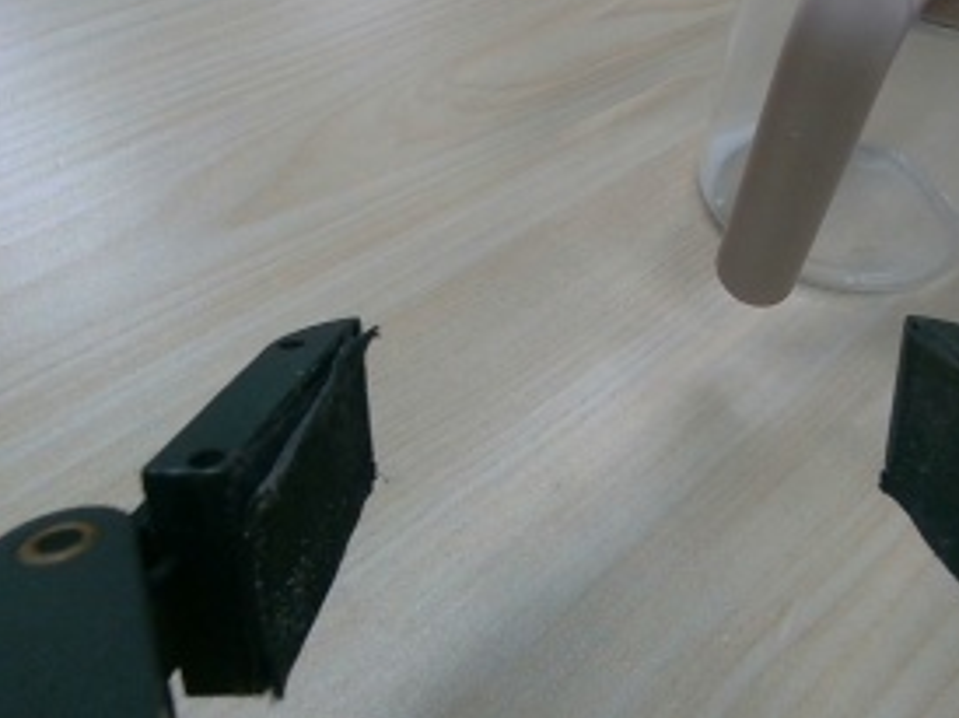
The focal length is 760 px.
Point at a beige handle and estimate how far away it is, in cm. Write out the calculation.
Position in the image: (862, 1)
Edge pixels: (763, 109), (852, 150)
Size in the image = sqrt((852 - 763)^2 + (150 - 109)^2) = 98 px
Physical size: about 1.7 cm
Depth = focal length * physical size / size in the image = 760 * 1.7 / 98 = 13.2 cm
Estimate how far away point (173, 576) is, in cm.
6.4
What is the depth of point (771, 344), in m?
0.188
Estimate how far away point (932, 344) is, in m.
0.091
